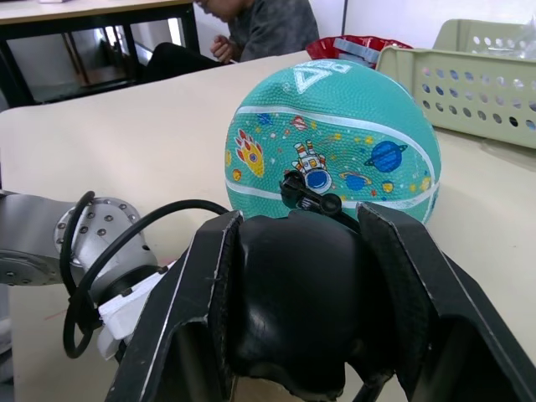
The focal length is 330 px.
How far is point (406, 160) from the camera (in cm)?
21.0
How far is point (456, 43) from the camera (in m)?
0.599
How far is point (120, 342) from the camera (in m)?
0.203
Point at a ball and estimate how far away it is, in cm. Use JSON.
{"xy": [336, 121], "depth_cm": 21.4}
